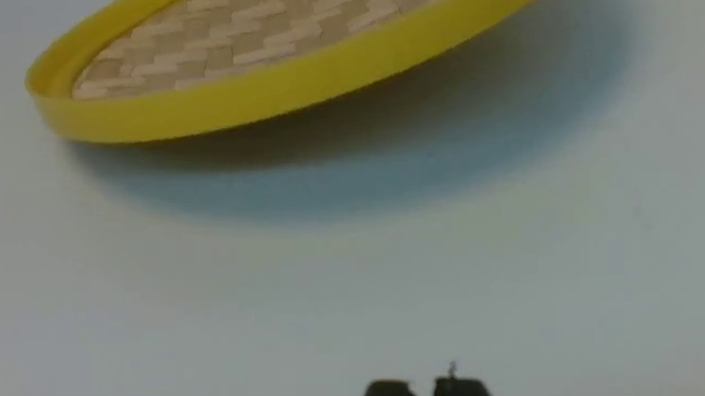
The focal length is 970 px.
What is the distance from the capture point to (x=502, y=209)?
1.227 ft

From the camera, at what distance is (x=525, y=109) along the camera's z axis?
424 millimetres

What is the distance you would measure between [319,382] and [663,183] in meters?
0.159

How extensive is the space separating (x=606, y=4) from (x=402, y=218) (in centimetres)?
18.7

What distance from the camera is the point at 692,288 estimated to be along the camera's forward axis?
329 millimetres

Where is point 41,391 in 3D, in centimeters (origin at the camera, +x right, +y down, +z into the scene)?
(-10.2, 6.4, 32.7)

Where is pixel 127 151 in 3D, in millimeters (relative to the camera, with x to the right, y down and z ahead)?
(-98, -21, 434)

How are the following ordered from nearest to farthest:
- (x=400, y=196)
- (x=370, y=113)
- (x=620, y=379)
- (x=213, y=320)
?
(x=620, y=379), (x=213, y=320), (x=400, y=196), (x=370, y=113)

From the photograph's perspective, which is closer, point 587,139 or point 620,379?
point 620,379

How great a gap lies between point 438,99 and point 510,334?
0.147 m

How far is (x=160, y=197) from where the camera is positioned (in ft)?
1.325

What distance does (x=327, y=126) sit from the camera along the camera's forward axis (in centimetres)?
43.1

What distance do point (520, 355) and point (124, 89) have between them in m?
0.223

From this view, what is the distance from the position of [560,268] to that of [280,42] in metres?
0.190

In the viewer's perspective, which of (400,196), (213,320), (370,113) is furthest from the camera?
(370,113)

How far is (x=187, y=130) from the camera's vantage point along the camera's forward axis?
1.129 ft

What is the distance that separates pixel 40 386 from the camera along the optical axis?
1.078ft

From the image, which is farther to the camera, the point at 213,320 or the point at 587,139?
the point at 587,139

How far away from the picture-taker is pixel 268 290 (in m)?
0.353

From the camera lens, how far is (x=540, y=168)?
1.280 feet

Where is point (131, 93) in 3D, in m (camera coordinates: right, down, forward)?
(-0.097, -0.046, 0.436)

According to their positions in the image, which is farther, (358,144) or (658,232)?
(358,144)

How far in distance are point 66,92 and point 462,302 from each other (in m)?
0.208
